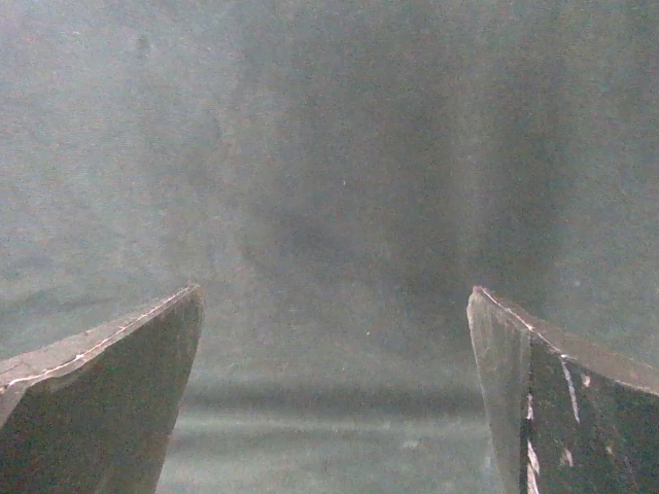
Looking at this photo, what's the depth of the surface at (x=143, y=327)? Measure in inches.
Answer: 4.3 inches
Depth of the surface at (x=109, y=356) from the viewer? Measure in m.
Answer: 0.096 meters
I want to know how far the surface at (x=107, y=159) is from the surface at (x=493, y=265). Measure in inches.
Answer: 6.3 inches
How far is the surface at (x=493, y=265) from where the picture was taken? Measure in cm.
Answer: 15.5 centimeters
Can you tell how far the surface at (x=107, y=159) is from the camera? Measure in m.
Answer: 0.187 meters
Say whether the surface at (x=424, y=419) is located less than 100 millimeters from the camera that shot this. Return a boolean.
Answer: false
